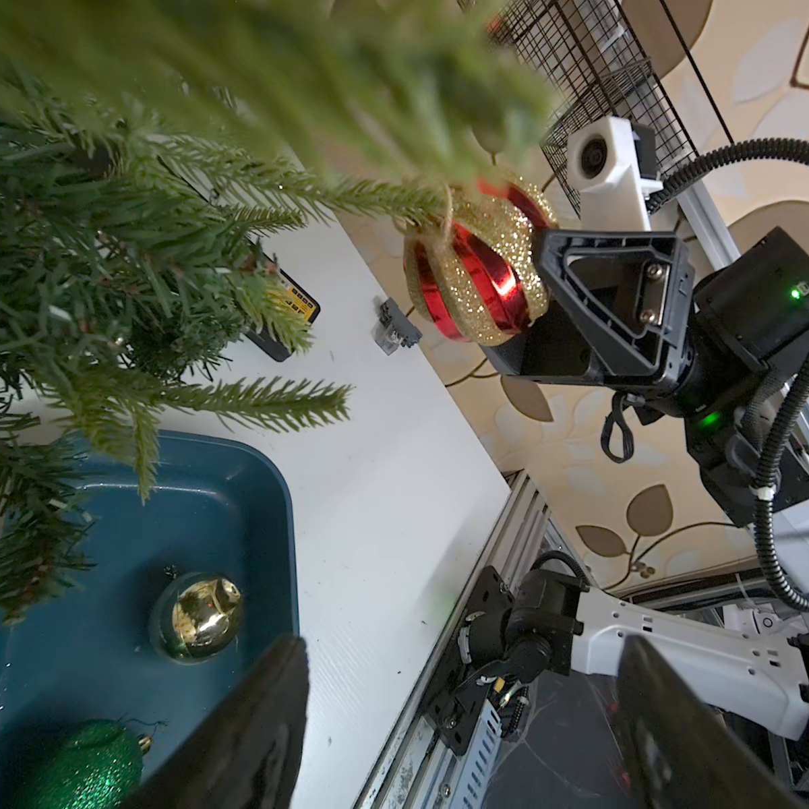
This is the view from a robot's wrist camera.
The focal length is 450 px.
[request] Suppose the picture is shown in a mirror. Does the glittery green ball at (90, 770) then appear on the right?
(a) no (b) yes
[reply] b
[request] Pushed sideways the short way to the frame's border, which border does the shiny gold ball at (193, 625) hit, right or left?
(a) left (b) right
[reply] a
